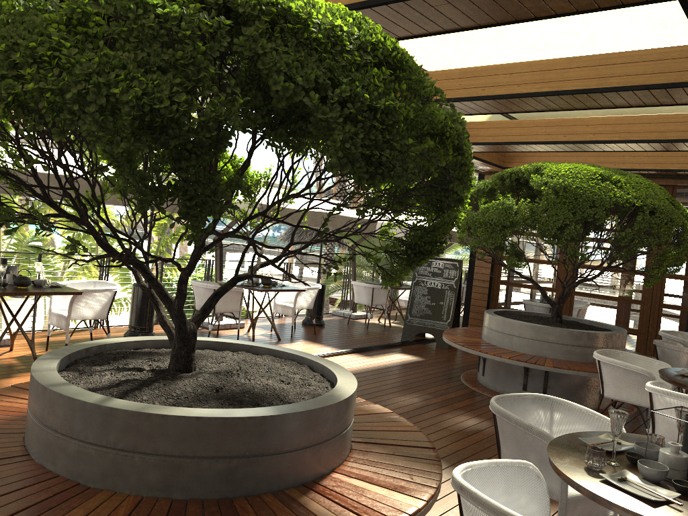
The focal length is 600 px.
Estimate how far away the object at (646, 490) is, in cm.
229.6
